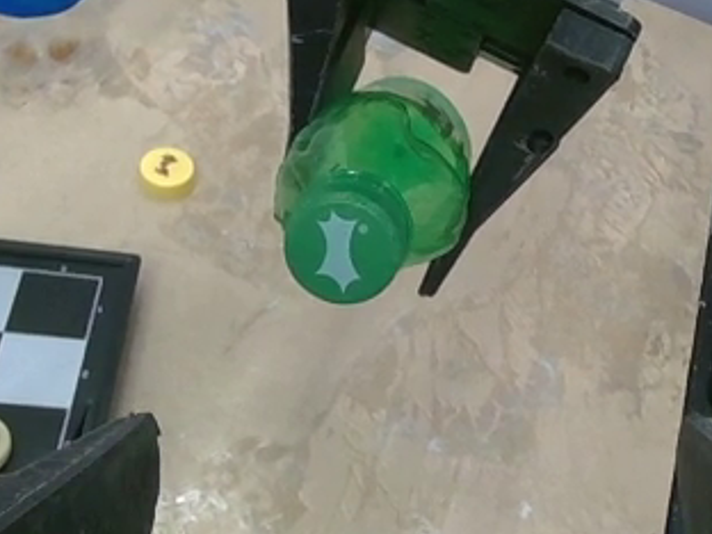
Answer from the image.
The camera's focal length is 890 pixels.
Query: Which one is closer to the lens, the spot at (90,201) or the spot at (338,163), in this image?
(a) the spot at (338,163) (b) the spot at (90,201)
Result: a
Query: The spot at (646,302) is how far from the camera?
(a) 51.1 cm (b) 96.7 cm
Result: a
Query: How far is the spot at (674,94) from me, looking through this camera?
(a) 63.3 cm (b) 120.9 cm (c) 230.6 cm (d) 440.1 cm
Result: a
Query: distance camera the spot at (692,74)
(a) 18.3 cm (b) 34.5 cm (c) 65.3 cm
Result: c
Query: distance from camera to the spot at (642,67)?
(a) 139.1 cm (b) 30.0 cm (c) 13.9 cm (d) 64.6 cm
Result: d
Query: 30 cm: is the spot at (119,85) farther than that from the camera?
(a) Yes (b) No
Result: a
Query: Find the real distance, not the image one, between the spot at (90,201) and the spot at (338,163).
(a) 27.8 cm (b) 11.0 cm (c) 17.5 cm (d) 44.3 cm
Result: a
